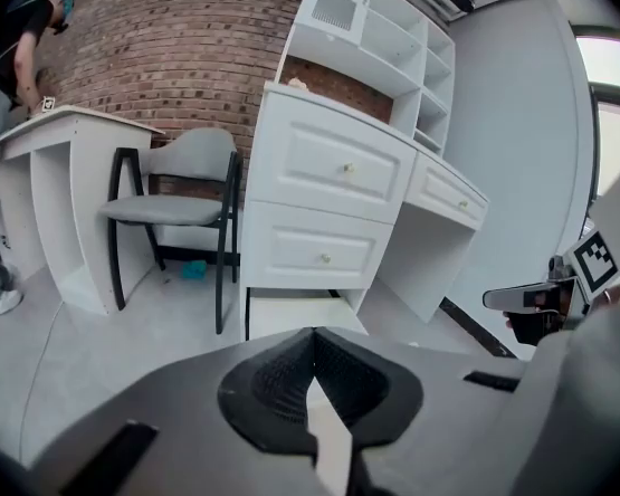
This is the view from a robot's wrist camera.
Tell me the depth offset from the surface at 324,241 to the open drawer located at 292,314. -> 0.080m
Calculate the distance from the surface at 455,172 to the open drawer located at 292,314. -> 0.700m
So how far away from us is the surface at 461,222 in this picture? -> 0.535m
